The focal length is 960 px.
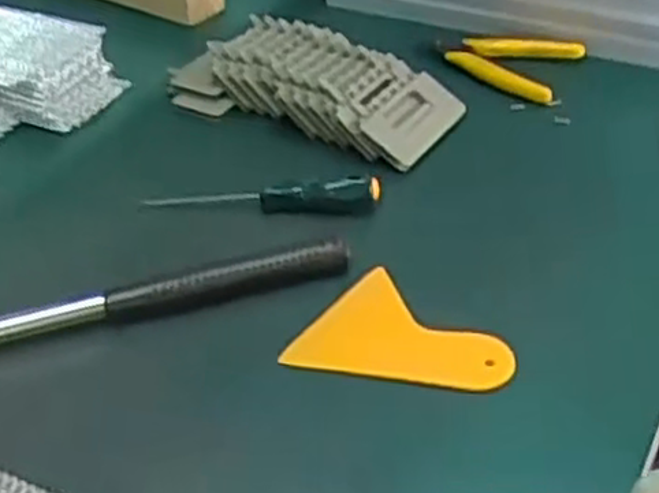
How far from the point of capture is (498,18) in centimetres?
71.8

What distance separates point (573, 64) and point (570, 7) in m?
0.042

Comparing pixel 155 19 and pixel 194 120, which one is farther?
pixel 155 19

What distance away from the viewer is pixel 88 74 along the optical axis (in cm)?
67.8

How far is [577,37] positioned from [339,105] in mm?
206

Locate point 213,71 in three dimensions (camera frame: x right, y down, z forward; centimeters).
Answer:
(-8.0, -12.2, 66.8)

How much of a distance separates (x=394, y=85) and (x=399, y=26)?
0.154 meters

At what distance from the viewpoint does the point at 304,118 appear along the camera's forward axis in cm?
63.5

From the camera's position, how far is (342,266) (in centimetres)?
52.8

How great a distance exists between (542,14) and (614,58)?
63 mm

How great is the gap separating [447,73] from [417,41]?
89 millimetres

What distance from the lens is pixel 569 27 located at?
0.699m

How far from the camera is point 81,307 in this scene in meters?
0.492

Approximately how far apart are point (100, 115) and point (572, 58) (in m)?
0.346

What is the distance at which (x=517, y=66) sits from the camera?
27.83 inches

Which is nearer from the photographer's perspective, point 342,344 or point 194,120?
point 342,344

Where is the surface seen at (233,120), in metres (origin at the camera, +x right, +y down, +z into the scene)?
(-0.067, -0.087, 0.666)

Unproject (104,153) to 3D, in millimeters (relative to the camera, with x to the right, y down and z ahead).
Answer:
(-151, -63, 650)

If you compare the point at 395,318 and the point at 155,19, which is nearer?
the point at 395,318

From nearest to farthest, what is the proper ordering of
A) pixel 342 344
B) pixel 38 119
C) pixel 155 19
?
pixel 342 344 → pixel 38 119 → pixel 155 19

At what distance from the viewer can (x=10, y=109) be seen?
0.662 metres

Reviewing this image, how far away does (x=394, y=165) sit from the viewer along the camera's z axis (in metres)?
0.607

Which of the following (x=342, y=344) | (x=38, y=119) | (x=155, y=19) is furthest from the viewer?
(x=155, y=19)
